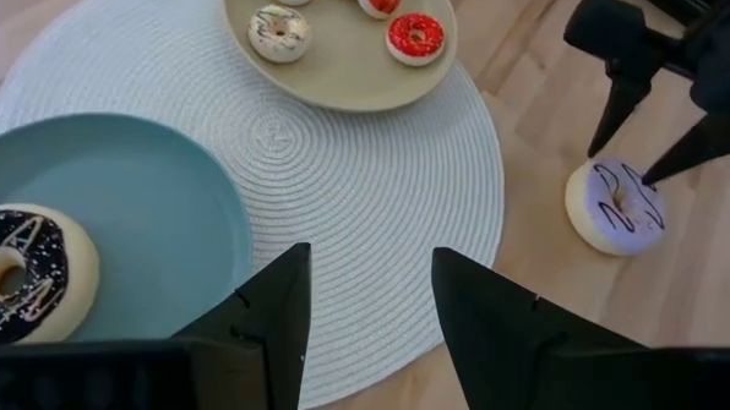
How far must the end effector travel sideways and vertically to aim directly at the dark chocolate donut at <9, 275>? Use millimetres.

left 187, then down 57

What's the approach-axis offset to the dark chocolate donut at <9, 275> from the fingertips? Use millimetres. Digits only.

84

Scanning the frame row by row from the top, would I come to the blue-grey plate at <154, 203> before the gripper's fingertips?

yes

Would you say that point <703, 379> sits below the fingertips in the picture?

yes

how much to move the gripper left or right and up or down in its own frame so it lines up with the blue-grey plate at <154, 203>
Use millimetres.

left 133, then down 39

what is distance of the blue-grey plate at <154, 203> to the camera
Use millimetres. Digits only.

258

